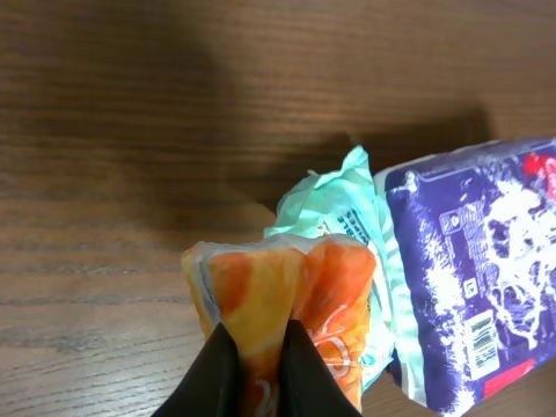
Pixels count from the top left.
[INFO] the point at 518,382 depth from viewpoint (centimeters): 29.2
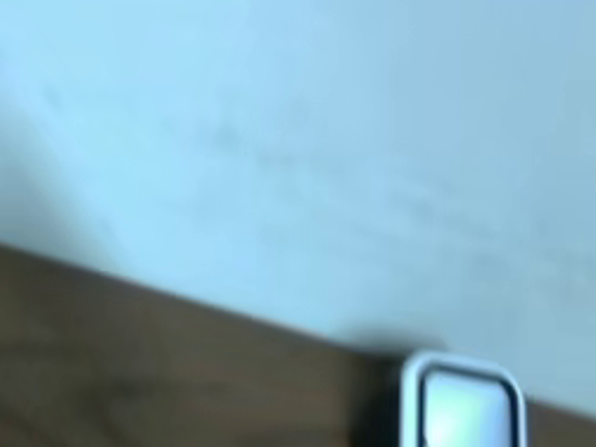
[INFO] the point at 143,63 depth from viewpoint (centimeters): 41.9
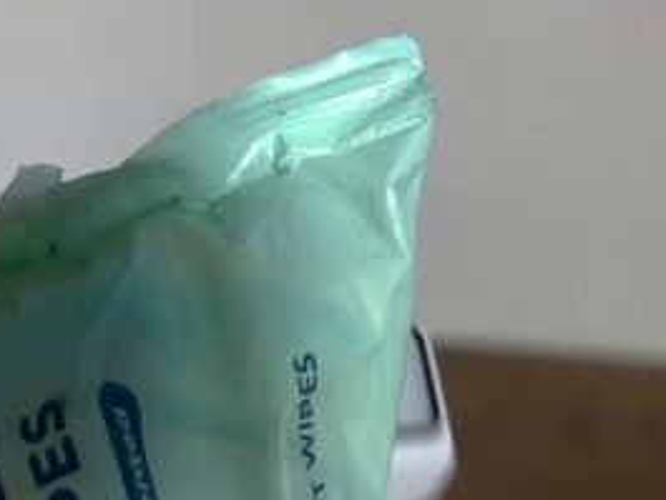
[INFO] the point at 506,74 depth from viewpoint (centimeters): 53.8
